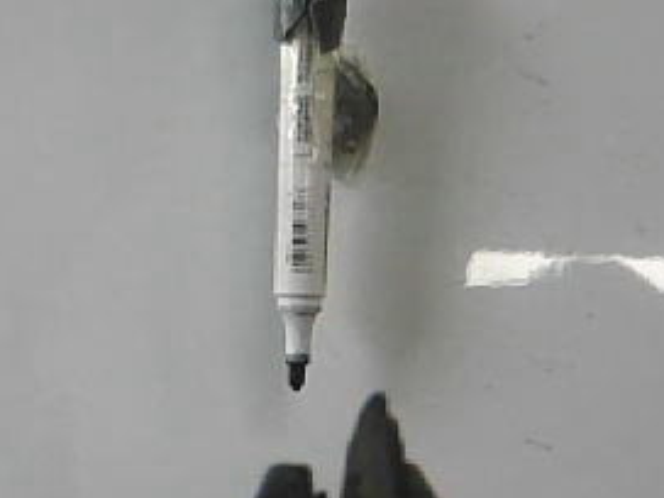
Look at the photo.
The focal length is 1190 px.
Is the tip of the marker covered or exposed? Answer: The marker's tip is exposed.
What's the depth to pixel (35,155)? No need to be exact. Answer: 364 millimeters.
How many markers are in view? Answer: There is one marker in view.
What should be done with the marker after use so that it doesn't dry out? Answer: Put its cap back on.
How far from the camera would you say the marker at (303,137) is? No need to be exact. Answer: 328 millimeters.
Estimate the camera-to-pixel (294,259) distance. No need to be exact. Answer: 330 millimeters.
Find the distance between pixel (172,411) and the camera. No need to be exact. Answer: 349 millimeters.
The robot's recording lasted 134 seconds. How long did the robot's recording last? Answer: 134 seconds
